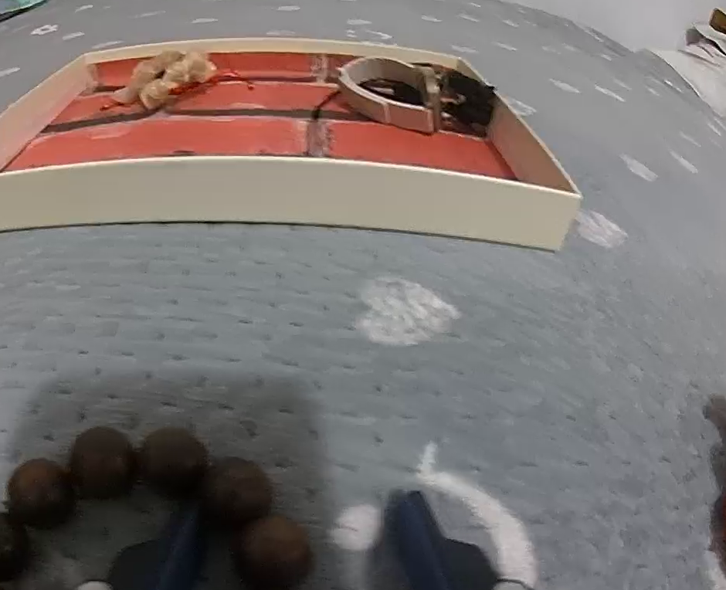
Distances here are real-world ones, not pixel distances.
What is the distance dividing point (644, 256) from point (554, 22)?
1.185 meters

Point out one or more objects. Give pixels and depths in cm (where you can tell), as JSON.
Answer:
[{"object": "pale bangle", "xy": [388, 89]}, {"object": "red-lined tray", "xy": [252, 201], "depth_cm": 19.9}, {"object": "cream scrunchie", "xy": [171, 75], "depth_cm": 29.3}, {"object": "wooden bead bracelet", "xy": [238, 493]}]

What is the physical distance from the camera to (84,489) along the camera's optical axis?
101mm

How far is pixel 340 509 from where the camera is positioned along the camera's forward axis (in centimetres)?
11.5

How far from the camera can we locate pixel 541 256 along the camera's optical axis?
0.219 m

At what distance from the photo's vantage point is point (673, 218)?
29.4cm

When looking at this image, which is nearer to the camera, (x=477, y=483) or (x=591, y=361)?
(x=477, y=483)

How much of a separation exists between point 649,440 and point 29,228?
285 millimetres

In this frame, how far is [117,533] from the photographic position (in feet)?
0.322

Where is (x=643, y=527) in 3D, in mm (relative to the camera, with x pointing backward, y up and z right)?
(-119, -68, 93)

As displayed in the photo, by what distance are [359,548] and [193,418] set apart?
0.201ft

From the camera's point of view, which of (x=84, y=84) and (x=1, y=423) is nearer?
(x=1, y=423)

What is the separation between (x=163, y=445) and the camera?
0.110 m

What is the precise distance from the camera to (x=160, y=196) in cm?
19.1

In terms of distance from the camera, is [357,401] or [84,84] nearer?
[357,401]

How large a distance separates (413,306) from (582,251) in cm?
11.3

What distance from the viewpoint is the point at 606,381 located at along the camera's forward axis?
0.164 metres

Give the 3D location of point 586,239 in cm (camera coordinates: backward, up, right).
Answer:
(-24.1, 3.5, 12.3)
